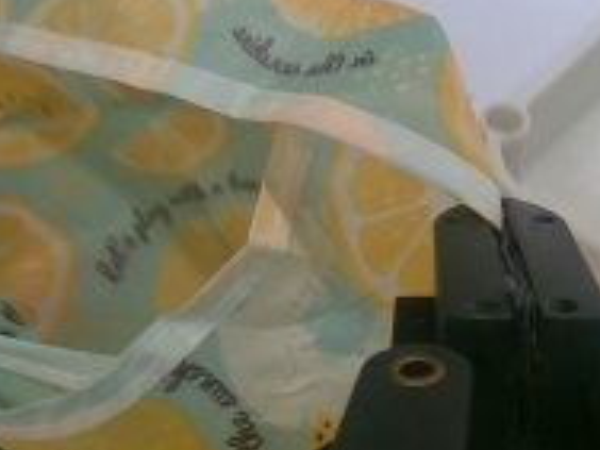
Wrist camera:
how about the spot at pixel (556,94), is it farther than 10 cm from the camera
yes
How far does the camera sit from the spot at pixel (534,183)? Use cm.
Approximately 23.9 cm.
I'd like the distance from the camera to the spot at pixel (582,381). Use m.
Around 0.076 m.
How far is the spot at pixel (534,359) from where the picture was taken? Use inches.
3.1 in.
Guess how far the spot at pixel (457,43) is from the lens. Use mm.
Somewhere near 294 mm.
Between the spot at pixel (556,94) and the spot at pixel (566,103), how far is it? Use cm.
It's about 1.2 cm.
